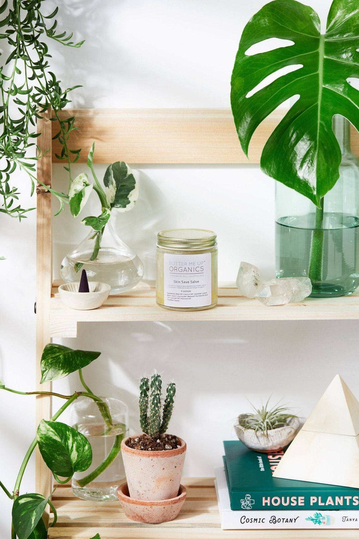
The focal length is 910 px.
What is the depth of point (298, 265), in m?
0.859
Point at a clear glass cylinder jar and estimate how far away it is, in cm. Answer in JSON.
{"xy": [102, 446], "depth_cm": 89.7}
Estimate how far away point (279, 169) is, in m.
0.773
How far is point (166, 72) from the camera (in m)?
0.901
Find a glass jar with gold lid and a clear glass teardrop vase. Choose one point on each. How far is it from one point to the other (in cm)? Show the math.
Glass jar with gold lid: pixel (186, 269), depth ≈ 81.7 cm
Clear glass teardrop vase: pixel (104, 261), depth ≈ 87.0 cm
Difference across the image ≈ 7.9 cm
Depth difference = 87.0 − 81.7 = 5.3 cm
Total distance = √(difference across the image² + depth difference²) = √(7.9² + 5.3²) = 9.5 cm
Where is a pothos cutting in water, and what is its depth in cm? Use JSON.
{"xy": [107, 195], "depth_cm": 88.4}
